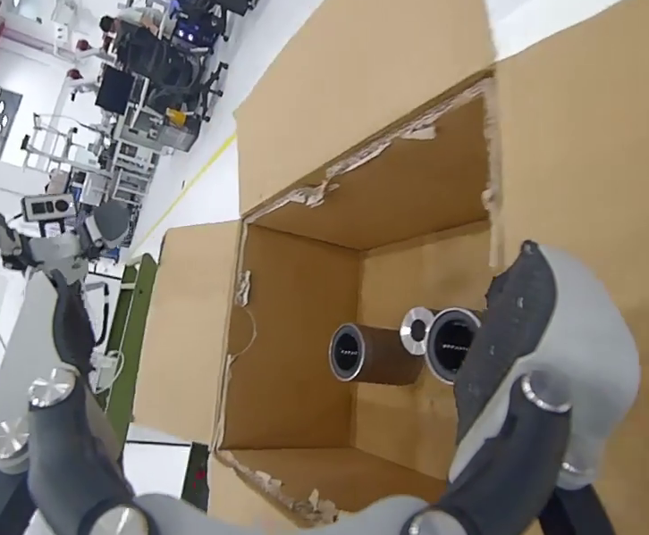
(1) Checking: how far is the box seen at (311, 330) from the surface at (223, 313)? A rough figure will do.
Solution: About 97 mm apart.
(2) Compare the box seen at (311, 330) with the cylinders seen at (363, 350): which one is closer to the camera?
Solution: The cylinders.
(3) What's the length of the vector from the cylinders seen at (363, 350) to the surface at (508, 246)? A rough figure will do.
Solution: It's about 215 mm.
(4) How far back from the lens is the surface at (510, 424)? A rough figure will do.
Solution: 74 mm, roughly.
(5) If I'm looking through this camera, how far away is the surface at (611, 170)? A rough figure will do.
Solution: Depth: 141 mm.
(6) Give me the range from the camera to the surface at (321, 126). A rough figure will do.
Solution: Depth: 309 mm.
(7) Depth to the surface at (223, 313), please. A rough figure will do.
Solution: I'd say 423 mm.
